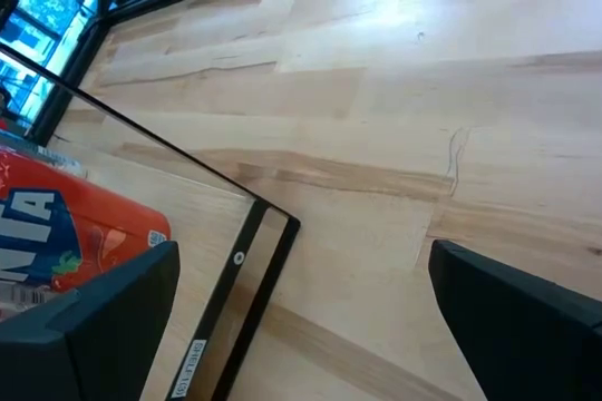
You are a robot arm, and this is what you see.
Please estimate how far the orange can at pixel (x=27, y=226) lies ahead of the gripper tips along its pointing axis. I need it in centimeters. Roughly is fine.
roughly 6cm
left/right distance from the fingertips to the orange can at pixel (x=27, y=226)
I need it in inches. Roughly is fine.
left by 5in
